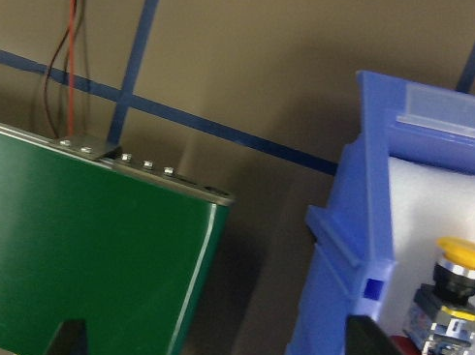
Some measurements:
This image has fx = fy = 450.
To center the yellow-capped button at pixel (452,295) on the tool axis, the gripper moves 17 cm to the right and 4 cm down.
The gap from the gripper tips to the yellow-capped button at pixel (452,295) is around 22 cm.
